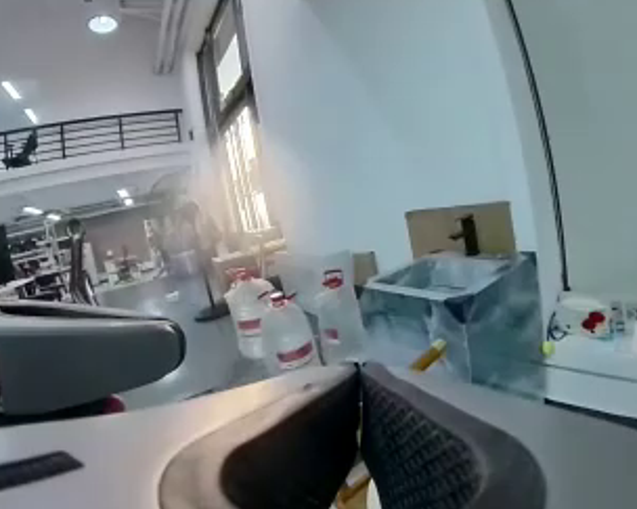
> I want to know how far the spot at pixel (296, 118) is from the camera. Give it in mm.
2378 millimetres.
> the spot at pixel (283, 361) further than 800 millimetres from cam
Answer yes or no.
Yes.
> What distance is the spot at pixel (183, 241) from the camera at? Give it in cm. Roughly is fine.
544 centimetres.
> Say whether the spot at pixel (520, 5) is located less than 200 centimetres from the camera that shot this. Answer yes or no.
Yes.
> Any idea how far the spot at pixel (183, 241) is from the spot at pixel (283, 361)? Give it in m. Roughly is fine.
4.47 metres.
